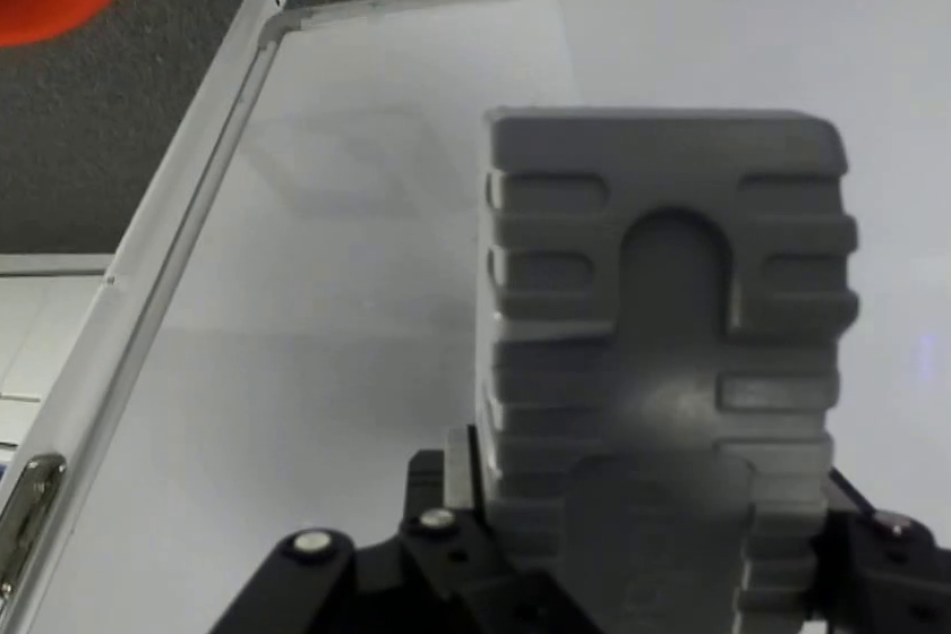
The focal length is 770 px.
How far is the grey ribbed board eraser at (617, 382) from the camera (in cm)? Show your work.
Physical size ≈ 5.7 cm
Edges: (478, 380), (838, 386)
Size in the image = sqrt((838 - 478)^2 + (386 - 380)^2) = 360 px
Distance from the camera = focal length * physical size / size in the image = 770 * 5.7 / 360 = 12.2 cm
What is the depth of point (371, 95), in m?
0.57
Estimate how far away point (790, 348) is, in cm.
12.3
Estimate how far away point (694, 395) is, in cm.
12.4
